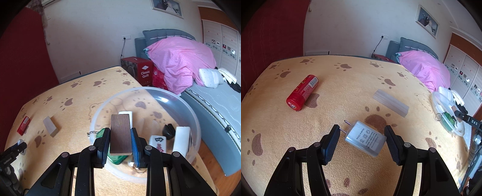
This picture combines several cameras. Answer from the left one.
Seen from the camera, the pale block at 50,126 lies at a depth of 21 centimeters.
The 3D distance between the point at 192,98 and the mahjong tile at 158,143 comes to 97 centimeters.
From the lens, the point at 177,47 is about 85 centimeters away.
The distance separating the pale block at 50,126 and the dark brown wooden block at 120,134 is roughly 22 centimeters.
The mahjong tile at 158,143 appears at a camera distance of 14 centimeters.
